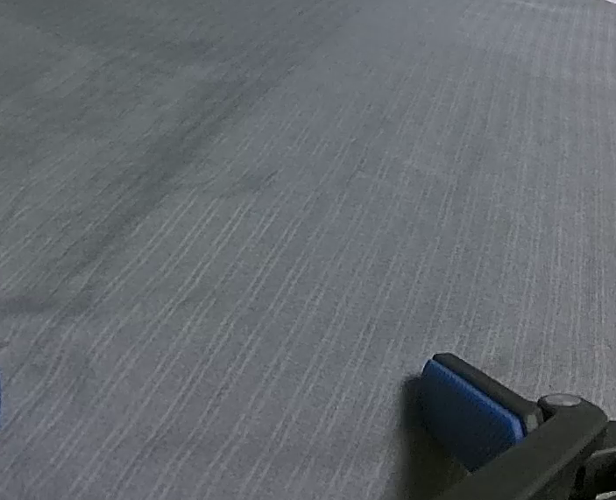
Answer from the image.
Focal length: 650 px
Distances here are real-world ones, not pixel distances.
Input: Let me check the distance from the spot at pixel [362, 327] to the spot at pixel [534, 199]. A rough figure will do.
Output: 102 millimetres
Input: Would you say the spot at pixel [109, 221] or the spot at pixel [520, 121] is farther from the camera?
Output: the spot at pixel [520, 121]
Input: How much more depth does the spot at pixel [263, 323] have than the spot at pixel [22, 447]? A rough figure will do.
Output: 41 millimetres
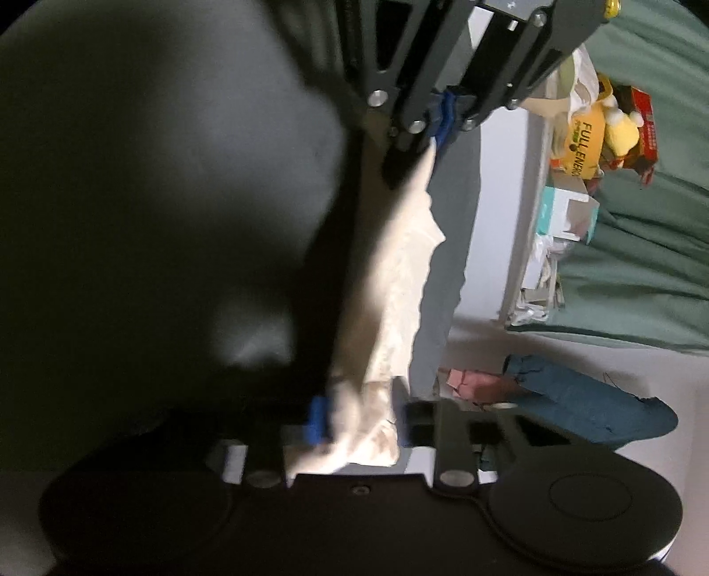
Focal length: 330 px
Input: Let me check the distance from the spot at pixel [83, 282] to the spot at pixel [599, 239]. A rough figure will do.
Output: 1587 millimetres
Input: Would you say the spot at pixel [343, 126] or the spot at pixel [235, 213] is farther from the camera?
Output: the spot at pixel [343, 126]
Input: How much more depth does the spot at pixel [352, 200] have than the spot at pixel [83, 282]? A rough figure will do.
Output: 114 millimetres
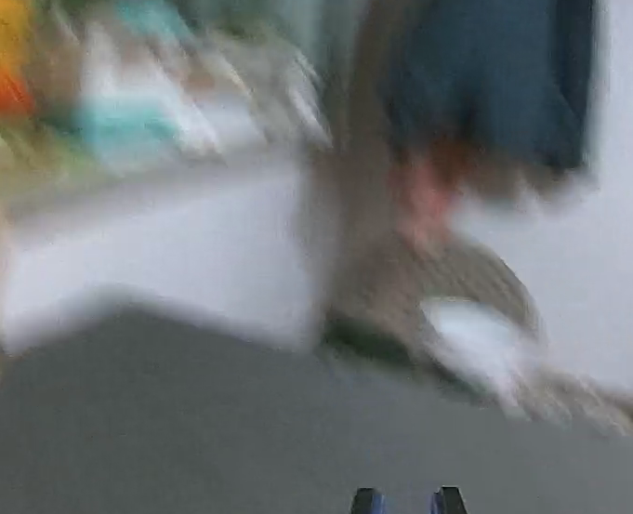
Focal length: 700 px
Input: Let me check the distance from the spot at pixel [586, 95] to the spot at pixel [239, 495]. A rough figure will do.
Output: 1270 millimetres
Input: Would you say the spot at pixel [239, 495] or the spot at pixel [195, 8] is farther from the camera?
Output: the spot at pixel [195, 8]
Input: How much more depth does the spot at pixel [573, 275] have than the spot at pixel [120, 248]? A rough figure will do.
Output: 834 millimetres
